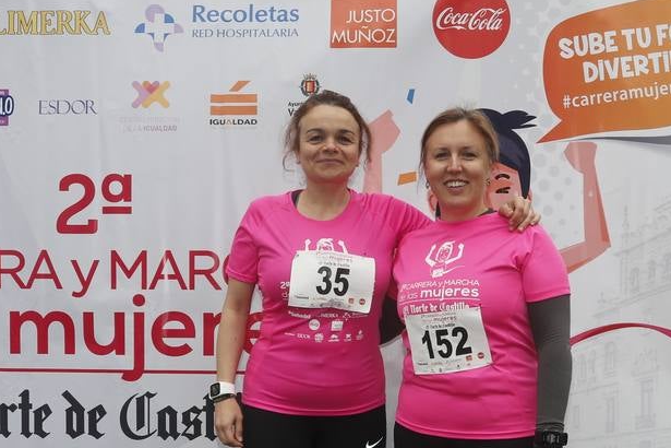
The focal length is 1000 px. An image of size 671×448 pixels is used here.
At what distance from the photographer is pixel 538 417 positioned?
9.41 feet

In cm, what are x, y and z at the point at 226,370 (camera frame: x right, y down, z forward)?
(-36, 48, 323)

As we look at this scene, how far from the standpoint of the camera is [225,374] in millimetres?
3232

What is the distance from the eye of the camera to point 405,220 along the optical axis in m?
3.31

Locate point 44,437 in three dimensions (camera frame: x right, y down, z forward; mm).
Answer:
(-1099, 805, 3714)

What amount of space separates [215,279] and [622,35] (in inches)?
68.1

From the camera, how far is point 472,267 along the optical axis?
9.69ft

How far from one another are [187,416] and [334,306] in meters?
0.96

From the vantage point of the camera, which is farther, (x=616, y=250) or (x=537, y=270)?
(x=616, y=250)

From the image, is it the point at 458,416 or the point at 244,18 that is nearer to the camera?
the point at 458,416

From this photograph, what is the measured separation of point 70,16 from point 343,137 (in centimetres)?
124

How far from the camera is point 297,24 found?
3730mm

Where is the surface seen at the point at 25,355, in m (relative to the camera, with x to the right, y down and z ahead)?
(-1.16, 0.50, 3.73)

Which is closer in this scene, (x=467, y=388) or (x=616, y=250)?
(x=467, y=388)

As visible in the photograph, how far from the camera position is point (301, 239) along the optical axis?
125 inches

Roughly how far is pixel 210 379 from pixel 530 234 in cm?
139

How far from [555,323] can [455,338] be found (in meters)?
0.29

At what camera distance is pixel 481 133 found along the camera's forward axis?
3068 millimetres

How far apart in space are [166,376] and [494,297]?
1.41 metres

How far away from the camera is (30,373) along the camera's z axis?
374cm

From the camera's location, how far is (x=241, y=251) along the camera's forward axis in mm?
3261
